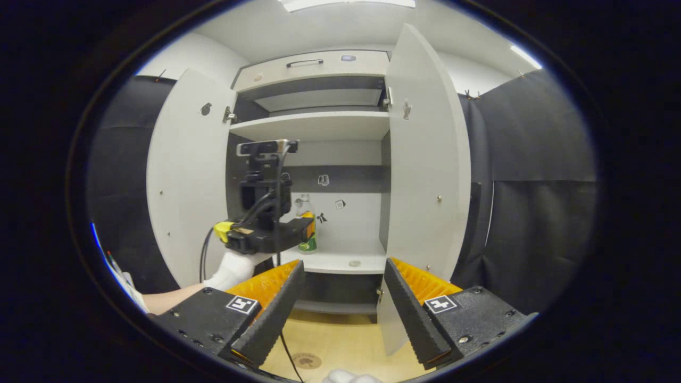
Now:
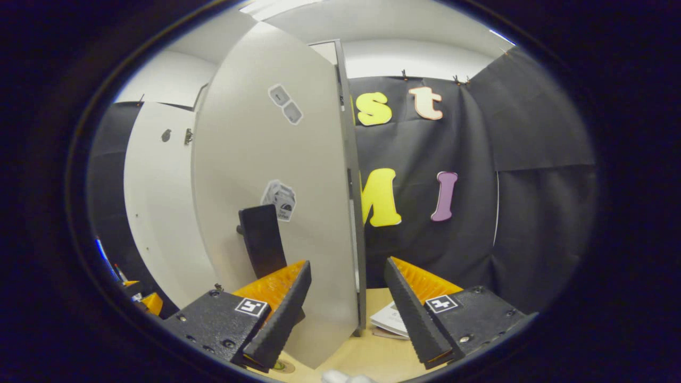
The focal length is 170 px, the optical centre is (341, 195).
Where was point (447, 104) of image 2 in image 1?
hidden
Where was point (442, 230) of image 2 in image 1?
hidden
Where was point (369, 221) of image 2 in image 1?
hidden
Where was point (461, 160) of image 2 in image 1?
hidden
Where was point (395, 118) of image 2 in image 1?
hidden
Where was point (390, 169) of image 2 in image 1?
hidden
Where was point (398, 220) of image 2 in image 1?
hidden
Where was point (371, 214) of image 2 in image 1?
hidden
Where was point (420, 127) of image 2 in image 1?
hidden
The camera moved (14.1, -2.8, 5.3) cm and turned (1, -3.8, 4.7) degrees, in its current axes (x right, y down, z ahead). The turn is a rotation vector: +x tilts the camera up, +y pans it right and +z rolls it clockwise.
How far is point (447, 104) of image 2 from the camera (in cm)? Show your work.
Match in image 1: hidden, so can't triangulate
Depth by eye ~ 69.9 cm
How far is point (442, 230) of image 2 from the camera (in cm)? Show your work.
Match in image 1: hidden, so can't triangulate
Depth by eye ~ 79.4 cm
